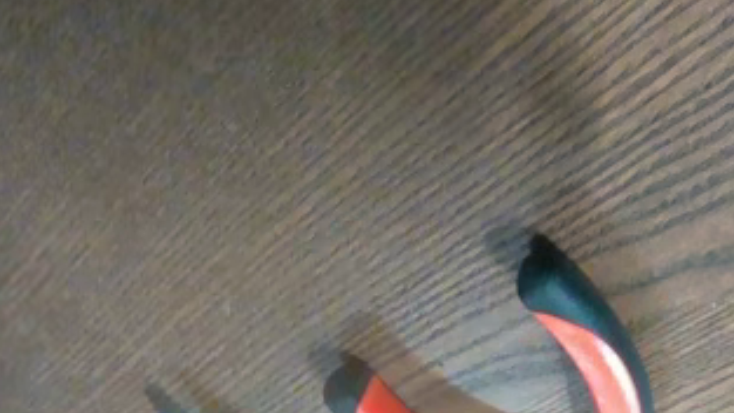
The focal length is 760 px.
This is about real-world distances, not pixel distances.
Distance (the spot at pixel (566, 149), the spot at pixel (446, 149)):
2.5 cm
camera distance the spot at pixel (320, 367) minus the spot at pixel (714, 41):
7.2 cm
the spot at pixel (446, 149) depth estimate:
15.5 cm
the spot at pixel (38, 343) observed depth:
22.9 cm
